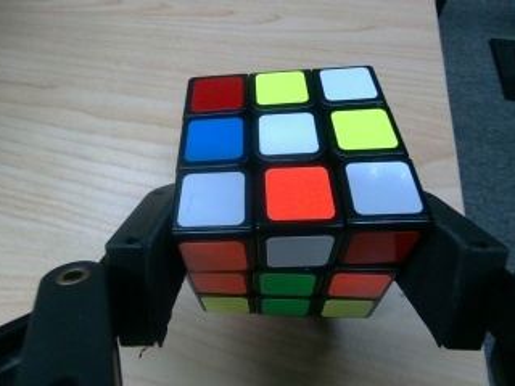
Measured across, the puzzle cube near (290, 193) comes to 5.3 centimeters.
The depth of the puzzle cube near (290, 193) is 7.5 centimeters.
